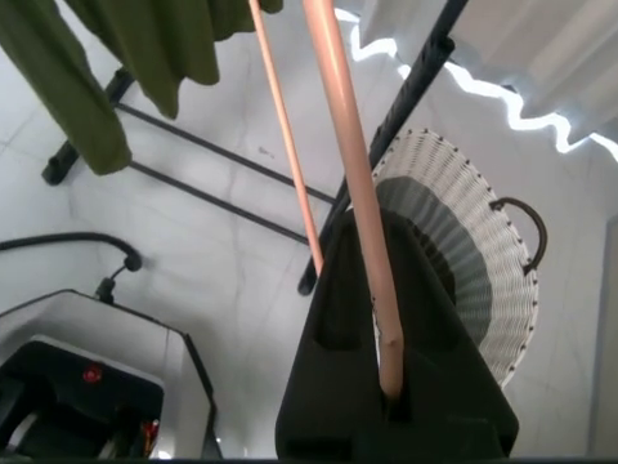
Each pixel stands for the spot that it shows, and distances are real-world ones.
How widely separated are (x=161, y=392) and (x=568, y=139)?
57.17 inches

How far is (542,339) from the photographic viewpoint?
1.227m

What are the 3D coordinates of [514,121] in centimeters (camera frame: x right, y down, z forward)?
(72.3, -38.9, 141.6)

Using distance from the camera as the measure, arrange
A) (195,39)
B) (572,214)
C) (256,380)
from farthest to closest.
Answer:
(572,214), (256,380), (195,39)

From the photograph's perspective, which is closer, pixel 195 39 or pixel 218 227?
pixel 195 39

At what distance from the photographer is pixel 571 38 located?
1.063 meters

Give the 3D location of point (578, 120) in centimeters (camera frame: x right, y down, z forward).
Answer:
(88.1, -36.5, 129.5)

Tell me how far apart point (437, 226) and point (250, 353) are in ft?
1.869

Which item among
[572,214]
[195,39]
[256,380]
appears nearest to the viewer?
[195,39]

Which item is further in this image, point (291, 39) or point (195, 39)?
point (291, 39)

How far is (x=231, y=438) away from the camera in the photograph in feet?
3.265

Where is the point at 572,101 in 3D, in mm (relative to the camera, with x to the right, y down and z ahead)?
(823, -410, 1241)

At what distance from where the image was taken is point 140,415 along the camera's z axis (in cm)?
78.2

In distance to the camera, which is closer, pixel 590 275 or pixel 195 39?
pixel 195 39

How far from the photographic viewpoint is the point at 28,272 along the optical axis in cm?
104.7

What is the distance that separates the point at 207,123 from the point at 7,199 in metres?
0.553

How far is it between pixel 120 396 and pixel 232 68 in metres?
0.983

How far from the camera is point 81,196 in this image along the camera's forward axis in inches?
44.51

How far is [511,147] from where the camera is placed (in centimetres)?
139.9

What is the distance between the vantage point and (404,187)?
38.22 inches

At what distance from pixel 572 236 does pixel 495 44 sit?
0.687 metres

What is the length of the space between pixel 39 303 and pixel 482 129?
1334mm

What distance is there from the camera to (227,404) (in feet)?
3.350
